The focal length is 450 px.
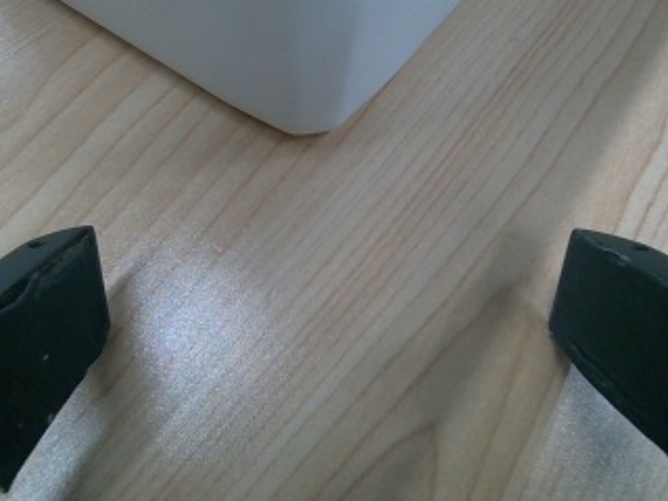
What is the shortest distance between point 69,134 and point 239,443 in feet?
0.285

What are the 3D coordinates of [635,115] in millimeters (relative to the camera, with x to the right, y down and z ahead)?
(82, -37, 129)

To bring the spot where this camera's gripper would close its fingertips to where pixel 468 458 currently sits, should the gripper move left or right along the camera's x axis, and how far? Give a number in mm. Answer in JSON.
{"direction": "right", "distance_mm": 25}

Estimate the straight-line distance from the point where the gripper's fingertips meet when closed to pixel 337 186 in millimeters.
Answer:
18

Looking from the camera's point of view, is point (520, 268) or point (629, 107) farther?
point (629, 107)

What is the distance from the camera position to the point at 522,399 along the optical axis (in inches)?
3.81

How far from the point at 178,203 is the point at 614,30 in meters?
0.138

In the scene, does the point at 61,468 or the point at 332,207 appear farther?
the point at 332,207

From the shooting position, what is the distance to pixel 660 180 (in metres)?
0.122

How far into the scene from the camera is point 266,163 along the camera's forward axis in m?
0.113

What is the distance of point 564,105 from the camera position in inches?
5.07

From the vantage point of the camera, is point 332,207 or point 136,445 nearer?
point 136,445

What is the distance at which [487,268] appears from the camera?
108 mm

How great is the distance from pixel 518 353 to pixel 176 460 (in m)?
0.074

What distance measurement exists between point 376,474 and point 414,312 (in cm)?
3.4

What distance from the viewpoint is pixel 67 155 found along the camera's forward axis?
0.357ft

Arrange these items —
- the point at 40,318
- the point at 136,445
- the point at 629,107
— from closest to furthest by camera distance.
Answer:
the point at 40,318
the point at 136,445
the point at 629,107

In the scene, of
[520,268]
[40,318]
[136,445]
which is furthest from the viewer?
[520,268]

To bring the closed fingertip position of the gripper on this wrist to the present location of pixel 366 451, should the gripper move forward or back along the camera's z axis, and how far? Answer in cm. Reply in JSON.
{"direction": "back", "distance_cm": 2.2}

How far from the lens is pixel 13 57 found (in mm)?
119

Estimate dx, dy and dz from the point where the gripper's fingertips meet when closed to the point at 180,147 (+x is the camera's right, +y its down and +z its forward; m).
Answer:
(-0.041, -0.028, 0.001)

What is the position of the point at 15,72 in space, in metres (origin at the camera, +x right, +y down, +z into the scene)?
(-0.087, -0.049, 0.117)

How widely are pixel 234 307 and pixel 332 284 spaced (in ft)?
0.074

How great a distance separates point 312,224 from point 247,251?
0.017 metres

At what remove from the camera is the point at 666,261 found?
7.5cm

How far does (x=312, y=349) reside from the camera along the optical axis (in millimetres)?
97

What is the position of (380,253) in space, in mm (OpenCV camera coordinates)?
(11, 1, 107)
